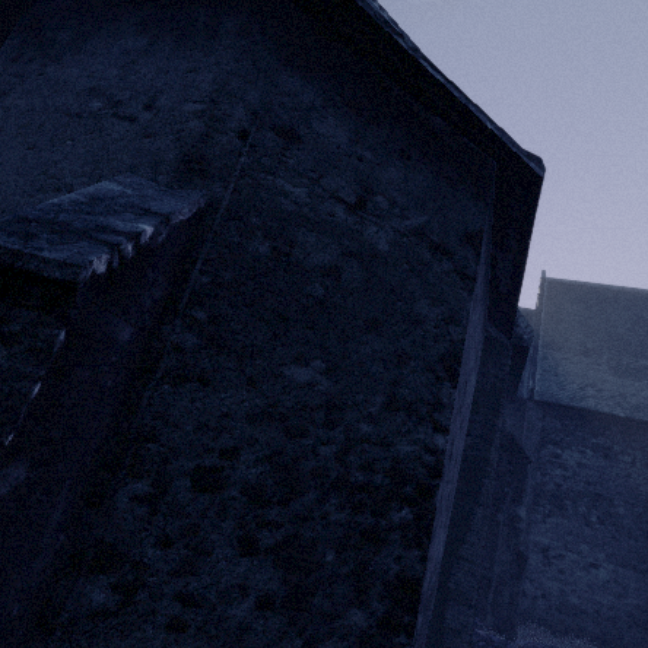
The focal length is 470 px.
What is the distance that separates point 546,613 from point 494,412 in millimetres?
8072

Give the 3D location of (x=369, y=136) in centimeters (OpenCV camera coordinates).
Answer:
(48, -192, 460)

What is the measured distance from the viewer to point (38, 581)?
2886 millimetres

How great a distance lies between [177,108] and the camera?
388 centimetres

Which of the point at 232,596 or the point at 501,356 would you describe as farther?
the point at 501,356

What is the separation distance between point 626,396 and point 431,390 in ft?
46.2

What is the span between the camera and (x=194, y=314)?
359 cm

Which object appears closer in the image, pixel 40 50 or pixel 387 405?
pixel 387 405

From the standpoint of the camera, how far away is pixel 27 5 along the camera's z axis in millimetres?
5209

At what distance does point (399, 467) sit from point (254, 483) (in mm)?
1415

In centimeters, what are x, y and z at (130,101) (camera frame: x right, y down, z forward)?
(-168, -197, 410)

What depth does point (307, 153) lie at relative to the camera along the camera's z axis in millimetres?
4215

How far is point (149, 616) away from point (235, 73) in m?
4.13

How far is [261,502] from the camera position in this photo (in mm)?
3726

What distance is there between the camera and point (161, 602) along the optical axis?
3326mm

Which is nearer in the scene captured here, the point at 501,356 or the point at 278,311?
the point at 278,311

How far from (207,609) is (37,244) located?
8.78 ft

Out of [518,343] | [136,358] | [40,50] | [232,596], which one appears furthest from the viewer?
[518,343]

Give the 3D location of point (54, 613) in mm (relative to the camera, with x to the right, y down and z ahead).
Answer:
(-1594, 1716, 3037)

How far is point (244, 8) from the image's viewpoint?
161 inches

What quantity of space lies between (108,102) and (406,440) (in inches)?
162

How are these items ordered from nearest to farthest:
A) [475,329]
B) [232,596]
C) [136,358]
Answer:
[136,358]
[232,596]
[475,329]

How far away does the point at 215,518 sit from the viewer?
11.6ft
